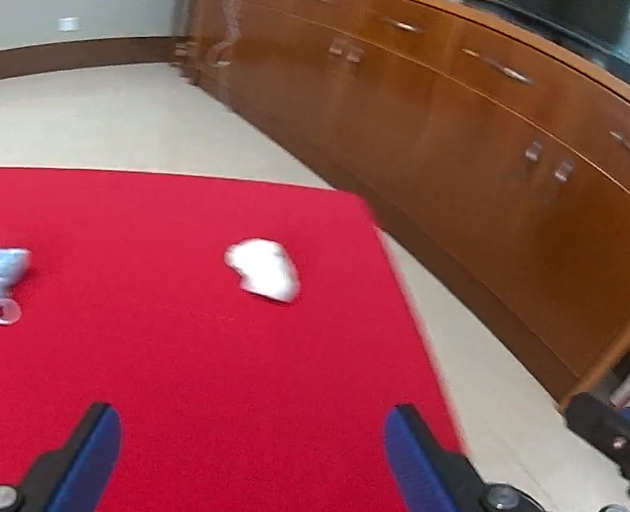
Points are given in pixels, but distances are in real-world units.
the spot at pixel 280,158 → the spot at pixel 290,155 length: 2.6 in
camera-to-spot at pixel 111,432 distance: 3.7 in
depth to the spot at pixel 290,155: 68.5 in
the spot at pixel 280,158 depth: 66.6 in
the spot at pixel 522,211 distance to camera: 39.9 in
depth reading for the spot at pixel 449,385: 37.7 in
